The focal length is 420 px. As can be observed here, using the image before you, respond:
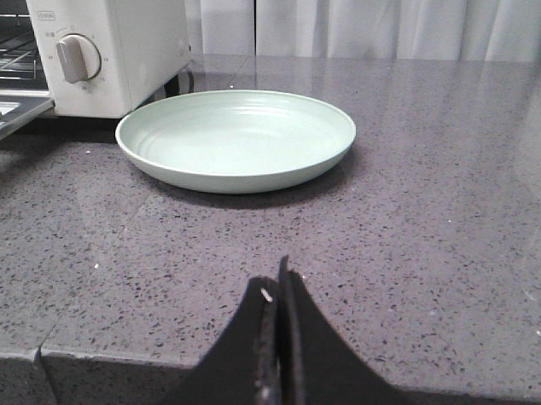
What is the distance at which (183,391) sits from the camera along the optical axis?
66 millimetres

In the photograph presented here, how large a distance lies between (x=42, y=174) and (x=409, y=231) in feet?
0.910

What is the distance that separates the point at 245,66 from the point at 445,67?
307 mm

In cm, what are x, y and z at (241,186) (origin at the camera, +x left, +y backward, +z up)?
(2.0, -28.0, 1.1)

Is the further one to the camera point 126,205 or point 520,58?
point 520,58

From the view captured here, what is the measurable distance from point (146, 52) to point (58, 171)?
5.44 inches

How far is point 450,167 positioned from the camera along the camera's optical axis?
1.139 feet

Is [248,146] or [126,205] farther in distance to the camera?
[248,146]

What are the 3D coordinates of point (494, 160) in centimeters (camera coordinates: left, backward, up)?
(-18.9, -35.8, 3.5)

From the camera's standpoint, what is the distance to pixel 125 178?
32.6cm

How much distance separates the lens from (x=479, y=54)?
2.246 feet

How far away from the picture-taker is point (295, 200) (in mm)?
300

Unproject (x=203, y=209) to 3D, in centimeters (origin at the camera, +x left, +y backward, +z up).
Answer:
(4.6, -28.9, -0.5)

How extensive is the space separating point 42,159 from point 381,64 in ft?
1.687

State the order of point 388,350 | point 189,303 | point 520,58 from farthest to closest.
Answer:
point 520,58 → point 189,303 → point 388,350

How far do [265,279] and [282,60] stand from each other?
2.052 feet

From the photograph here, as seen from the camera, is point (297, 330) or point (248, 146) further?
point (248, 146)

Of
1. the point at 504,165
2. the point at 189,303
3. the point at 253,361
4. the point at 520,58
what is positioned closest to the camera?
the point at 253,361

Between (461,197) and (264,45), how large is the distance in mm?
501

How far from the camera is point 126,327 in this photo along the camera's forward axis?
0.198m

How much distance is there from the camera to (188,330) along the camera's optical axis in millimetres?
197

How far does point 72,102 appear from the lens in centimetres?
35.8

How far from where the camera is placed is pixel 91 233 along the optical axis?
0.264m
